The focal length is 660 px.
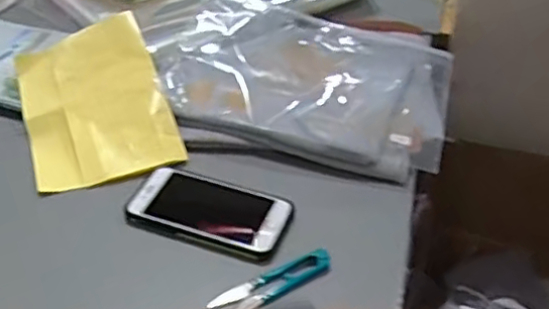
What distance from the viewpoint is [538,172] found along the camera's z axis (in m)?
0.848

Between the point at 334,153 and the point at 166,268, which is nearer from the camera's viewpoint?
the point at 166,268

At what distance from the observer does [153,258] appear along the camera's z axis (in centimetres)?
55.8

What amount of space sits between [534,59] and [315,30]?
1.092 feet

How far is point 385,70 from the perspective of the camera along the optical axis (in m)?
0.701

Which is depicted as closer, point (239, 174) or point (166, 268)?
point (166, 268)

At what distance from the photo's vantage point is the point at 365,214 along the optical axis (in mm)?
585

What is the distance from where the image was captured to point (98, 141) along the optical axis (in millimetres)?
638

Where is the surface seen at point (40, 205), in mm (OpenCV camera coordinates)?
(-208, 46, 595)

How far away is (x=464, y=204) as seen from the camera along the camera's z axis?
0.927m

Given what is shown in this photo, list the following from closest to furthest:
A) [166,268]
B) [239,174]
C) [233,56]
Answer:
[166,268] < [239,174] < [233,56]

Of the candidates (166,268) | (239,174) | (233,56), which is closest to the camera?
(166,268)

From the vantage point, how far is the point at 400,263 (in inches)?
21.64

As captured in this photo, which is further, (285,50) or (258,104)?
(285,50)

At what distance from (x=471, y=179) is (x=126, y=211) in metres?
0.532

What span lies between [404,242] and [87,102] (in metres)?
0.340

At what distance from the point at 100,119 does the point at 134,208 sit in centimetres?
11.6

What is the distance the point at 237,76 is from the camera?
0.663 meters

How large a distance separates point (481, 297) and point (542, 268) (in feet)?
0.363

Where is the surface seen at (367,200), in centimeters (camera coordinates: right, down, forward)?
(8.5, 4.2, 59.6)

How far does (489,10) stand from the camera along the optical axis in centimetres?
89.9

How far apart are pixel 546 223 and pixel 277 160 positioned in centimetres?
45.9

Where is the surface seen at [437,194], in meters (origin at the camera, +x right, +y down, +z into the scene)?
(0.239, 0.058, 0.955)
